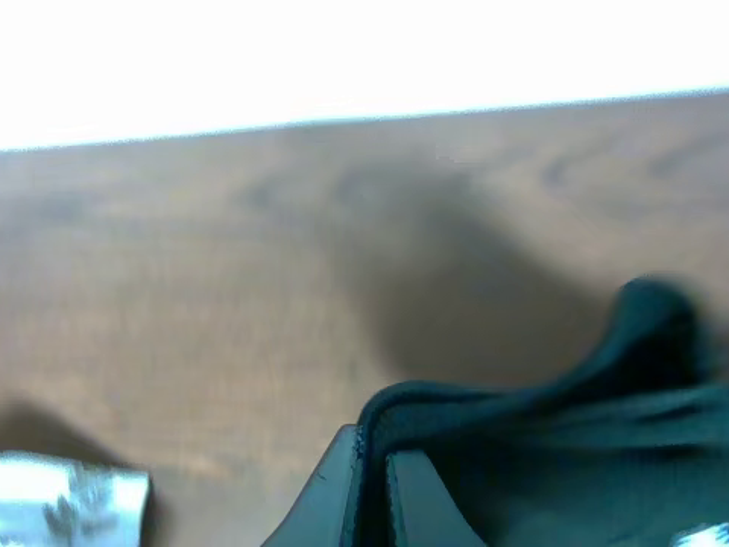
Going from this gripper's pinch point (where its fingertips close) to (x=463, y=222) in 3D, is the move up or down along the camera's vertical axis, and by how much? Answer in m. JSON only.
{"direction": "up", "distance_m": 0.082}

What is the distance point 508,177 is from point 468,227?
7.1cm

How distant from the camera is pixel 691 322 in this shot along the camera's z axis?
40.7cm

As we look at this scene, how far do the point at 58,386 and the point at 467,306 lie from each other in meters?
0.354

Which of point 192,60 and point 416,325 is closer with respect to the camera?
point 416,325

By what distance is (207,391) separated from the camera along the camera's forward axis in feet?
1.331

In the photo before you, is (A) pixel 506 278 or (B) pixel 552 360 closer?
(B) pixel 552 360

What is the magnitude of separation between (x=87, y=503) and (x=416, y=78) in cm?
45.6

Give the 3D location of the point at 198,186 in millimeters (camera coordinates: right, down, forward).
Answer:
(-168, -88, 500)

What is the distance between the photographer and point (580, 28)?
1.477 feet

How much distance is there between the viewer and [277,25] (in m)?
0.432

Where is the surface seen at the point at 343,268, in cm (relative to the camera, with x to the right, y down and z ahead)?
(-1.9, -0.5, 44.9)

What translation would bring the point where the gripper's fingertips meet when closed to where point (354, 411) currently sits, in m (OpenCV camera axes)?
(-0.007, 0.075, 0.297)

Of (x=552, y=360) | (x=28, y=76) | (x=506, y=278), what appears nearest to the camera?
(x=552, y=360)

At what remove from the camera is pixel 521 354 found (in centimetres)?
40.5

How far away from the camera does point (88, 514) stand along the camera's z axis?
333 millimetres

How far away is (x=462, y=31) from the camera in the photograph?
0.447 metres

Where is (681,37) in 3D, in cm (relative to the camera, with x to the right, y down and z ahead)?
(30.2, -22.5, 46.4)

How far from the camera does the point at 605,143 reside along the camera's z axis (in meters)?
0.494

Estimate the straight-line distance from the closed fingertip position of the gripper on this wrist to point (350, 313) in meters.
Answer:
0.334

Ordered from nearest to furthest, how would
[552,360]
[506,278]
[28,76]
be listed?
[552,360], [506,278], [28,76]

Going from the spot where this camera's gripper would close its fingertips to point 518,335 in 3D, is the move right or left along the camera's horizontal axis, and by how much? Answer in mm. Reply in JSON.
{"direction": "right", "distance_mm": 130}

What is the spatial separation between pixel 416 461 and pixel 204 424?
35.9 cm

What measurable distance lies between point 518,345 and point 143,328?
32.3cm

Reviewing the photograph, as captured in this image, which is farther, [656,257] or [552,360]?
[656,257]

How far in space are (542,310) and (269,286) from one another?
0.240m

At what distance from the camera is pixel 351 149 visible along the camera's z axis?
0.509 m
